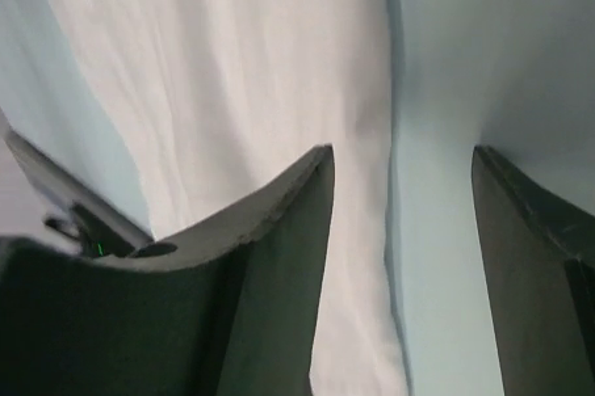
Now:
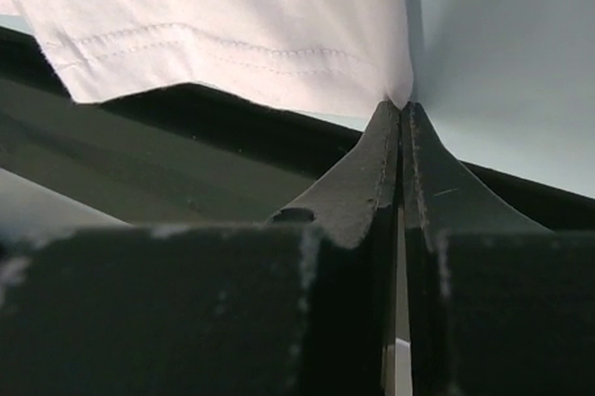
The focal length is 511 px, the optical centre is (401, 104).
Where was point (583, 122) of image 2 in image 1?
out of view
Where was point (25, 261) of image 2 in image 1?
on the gripper
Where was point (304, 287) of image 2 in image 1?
on the gripper
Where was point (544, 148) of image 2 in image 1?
out of view
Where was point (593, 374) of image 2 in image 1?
on the gripper
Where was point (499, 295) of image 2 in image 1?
on the gripper
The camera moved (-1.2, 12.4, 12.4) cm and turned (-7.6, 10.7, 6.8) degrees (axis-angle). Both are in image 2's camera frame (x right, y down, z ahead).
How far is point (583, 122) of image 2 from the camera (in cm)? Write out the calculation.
Same point in image 1: out of view, so can't triangulate
Estimated depth ≈ 14.2 cm
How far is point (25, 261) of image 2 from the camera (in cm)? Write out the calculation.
Same point in image 1: it moves with the camera, so can't triangulate
Estimated depth ≈ 3.3 cm
